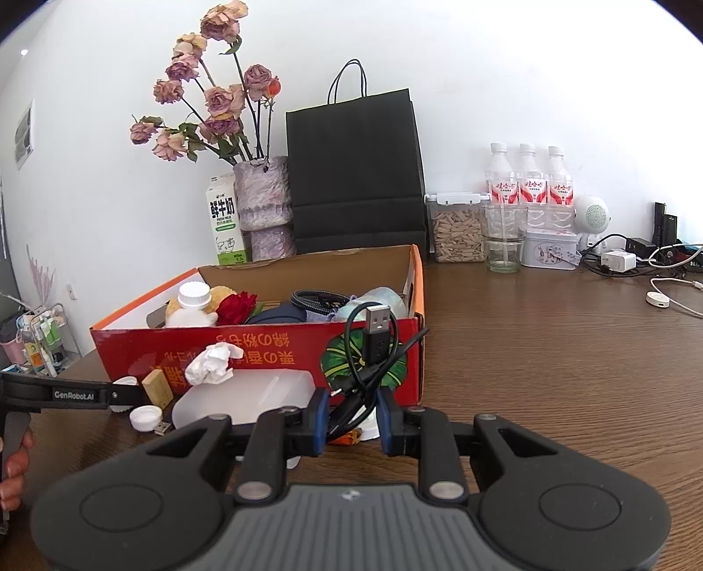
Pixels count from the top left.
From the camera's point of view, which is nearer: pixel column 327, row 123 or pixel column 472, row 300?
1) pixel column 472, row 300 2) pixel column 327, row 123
1)
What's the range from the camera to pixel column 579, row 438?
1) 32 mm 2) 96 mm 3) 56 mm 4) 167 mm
4)
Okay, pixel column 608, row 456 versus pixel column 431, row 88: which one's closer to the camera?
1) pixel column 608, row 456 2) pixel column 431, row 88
1)
